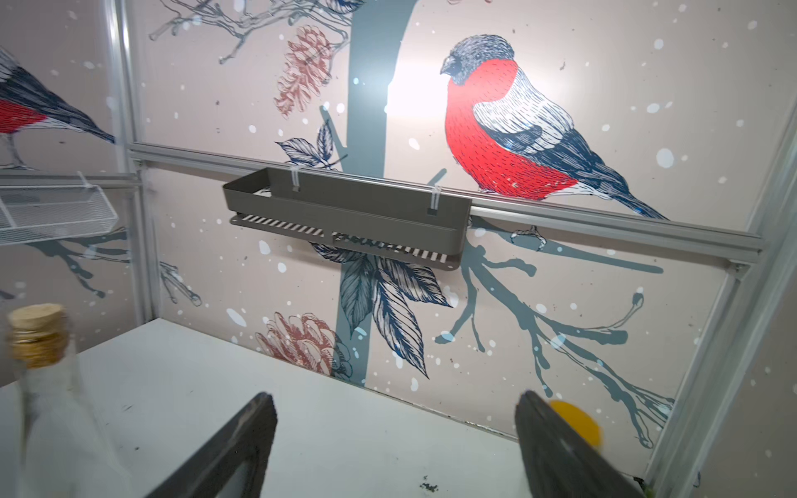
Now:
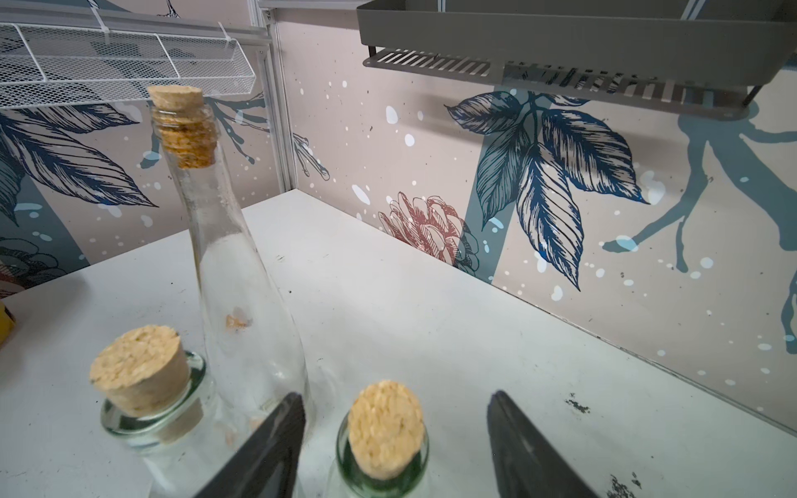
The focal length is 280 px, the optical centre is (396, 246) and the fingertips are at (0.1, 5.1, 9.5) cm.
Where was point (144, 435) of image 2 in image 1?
out of view
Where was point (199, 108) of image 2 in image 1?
[56, 322]
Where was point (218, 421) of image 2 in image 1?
out of view
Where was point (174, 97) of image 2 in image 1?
[36, 320]
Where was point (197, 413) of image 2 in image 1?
out of view
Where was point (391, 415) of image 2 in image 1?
out of view
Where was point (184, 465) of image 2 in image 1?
out of view
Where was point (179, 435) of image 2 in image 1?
out of view
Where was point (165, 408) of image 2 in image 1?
out of view
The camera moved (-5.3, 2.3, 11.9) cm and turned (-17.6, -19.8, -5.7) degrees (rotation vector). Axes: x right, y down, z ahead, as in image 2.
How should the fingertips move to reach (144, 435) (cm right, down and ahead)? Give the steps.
Same point in image 1: out of view, so can't triangulate
Depth by eye ~ 9.2 cm
Right of the camera ~ -8.3 cm
Down from the camera ~ 5.8 cm
From the fingertips = (right, down, depth) - fingertips = (-8.3, 5.8, 9.2) - (0.1, 5.1, 9.5) = (-8.4, 0.7, -0.3) cm
Between the fingers? no
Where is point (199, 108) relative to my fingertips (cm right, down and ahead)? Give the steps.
Same point in image 1: (56, 322)
Lens distortion: small, but non-square pixels can throw off triangulation
Depth by eye ~ 14.3 cm
Right of the camera ~ -10.1 cm
Down from the camera ~ -6.6 cm
From the fingertips = (right, down, depth) - fingertips = (-10.1, -6.6, 14.3) - (0.1, 5.1, 9.5) = (-10.2, -11.7, 4.8) cm
Between the fingers? no
